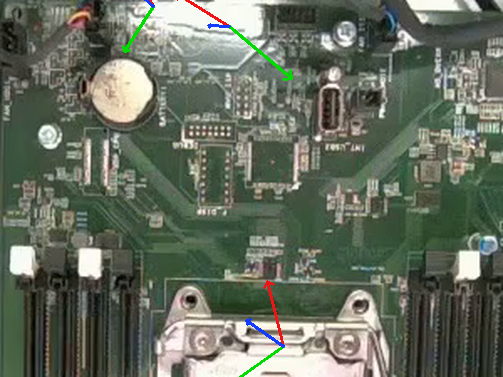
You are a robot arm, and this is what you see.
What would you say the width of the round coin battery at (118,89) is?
0.8 in
